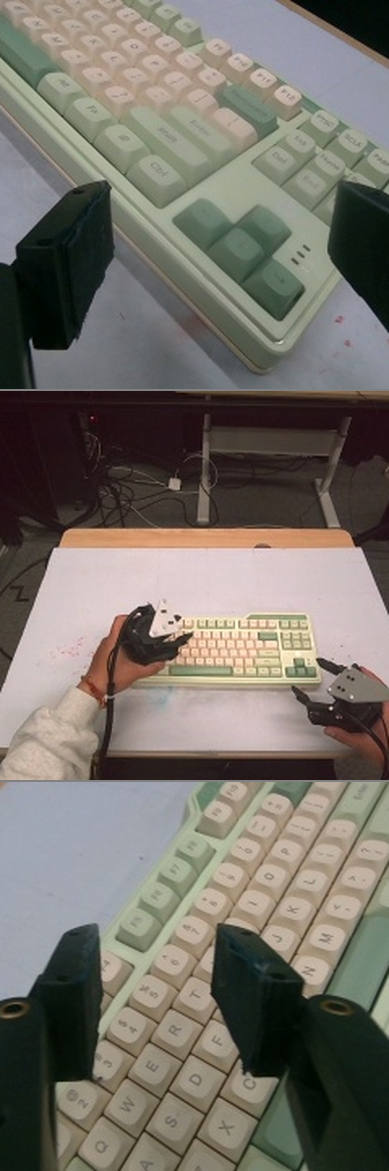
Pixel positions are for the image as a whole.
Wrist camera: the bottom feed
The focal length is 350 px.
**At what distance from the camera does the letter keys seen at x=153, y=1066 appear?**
~14.9 cm

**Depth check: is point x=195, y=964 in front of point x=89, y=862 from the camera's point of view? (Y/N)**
Y

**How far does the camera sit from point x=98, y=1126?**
~14.0 cm

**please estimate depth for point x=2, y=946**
~23.2 cm

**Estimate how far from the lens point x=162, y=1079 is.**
~14.7 cm

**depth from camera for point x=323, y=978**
~16.1 cm

